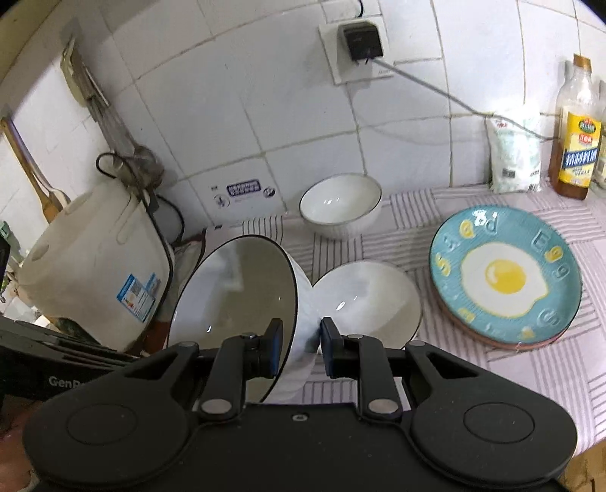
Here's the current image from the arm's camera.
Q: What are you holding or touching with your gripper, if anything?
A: A white bowl with a dark rim
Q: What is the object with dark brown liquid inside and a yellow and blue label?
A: A bottle
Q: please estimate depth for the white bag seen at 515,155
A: 12.5 inches
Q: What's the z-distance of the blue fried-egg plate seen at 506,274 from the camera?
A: 10.5 inches
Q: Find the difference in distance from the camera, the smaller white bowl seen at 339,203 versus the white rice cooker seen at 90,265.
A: 5.3 inches
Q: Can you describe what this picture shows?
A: A black gripper is at a white bowl on a kitchen counter with a striped cloth, near two other white bowls, a blue plate with a fried-egg design, a white rice cooker and a bottle, in front of a white tiled wall.
